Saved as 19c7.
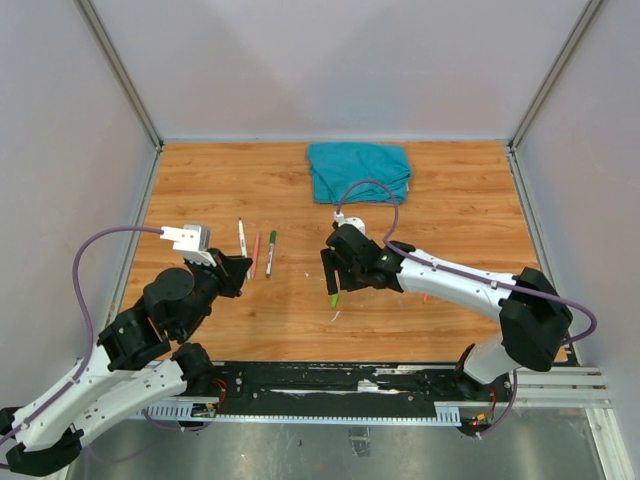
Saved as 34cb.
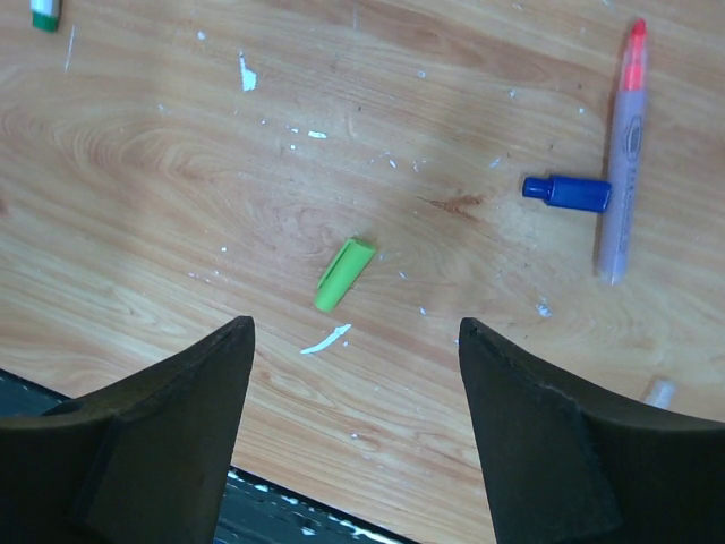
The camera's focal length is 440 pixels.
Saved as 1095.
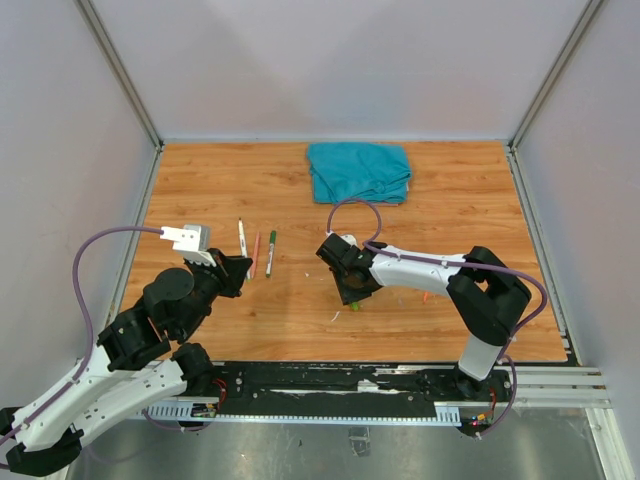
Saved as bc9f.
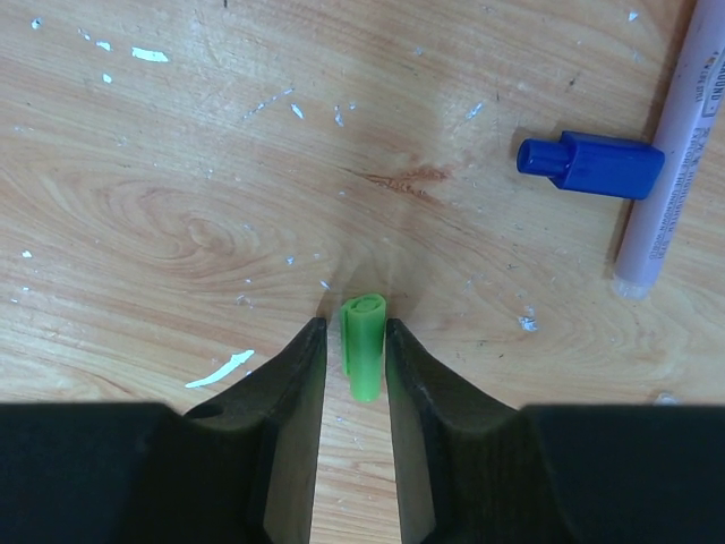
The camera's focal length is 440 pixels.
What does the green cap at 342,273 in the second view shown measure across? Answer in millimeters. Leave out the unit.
15
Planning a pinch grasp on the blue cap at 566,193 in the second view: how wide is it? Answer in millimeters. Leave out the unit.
13
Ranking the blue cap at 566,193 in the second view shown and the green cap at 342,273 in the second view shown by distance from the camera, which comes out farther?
green cap
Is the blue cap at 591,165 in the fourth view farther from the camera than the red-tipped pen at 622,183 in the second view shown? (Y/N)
N.
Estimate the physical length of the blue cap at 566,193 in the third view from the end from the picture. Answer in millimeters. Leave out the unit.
35
